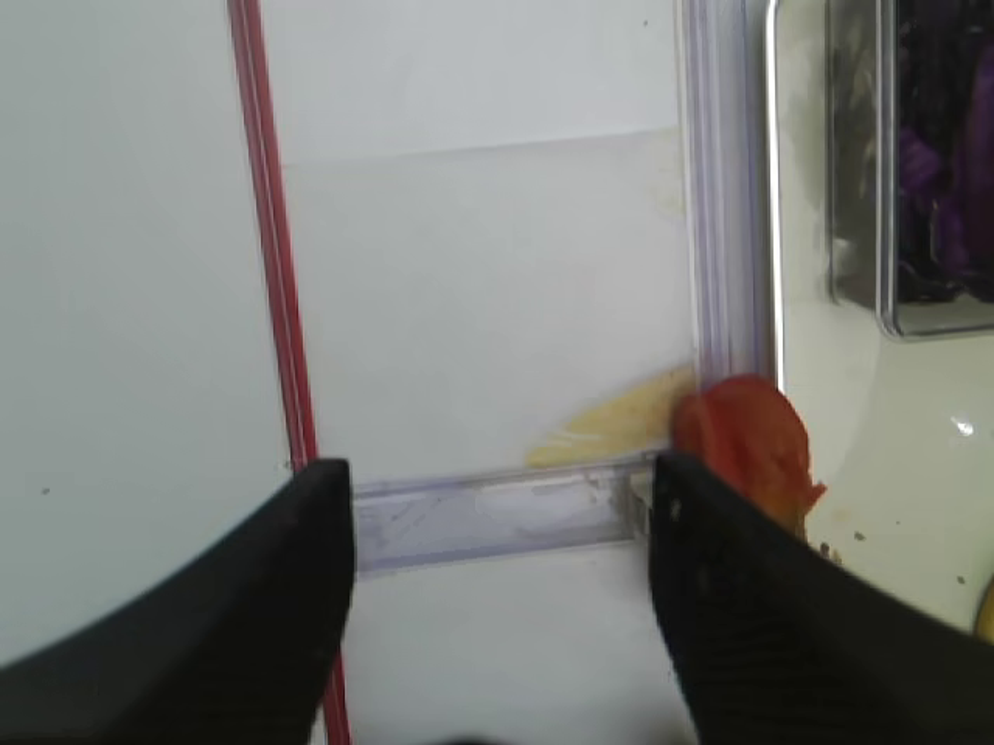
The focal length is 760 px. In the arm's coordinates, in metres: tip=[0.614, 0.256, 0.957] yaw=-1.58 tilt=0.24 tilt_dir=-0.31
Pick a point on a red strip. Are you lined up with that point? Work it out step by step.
Red strip: pixel (284, 295)
Spot straight below the gripper: (464, 341)
Gap right in the picture ≈ -0.068 m
Gap up in the picture ≈ 0.018 m
Picture right, in the arm's axes = (cos(yaw), sin(yaw)) = (cos(-1.58), sin(-1.58)) = (-0.009, -1.000)
Picture up, in the arm's axes = (-sin(yaw), cos(yaw)) = (1.000, -0.009)
Move = gap right × picture right + gap up × picture up = -0.068 × (-0.009, -1.000) + 0.018 × (1.000, -0.009) = (0.019, 0.068) m
Target = tip + move = (0.614, 0.256) + (0.019, 0.068) = (0.633, 0.324) m
Distance to move = √(0.019² + 0.068²) = 0.071 m
Lined up (within 0.02 m)? 0.071 ≥ 0.02, so no
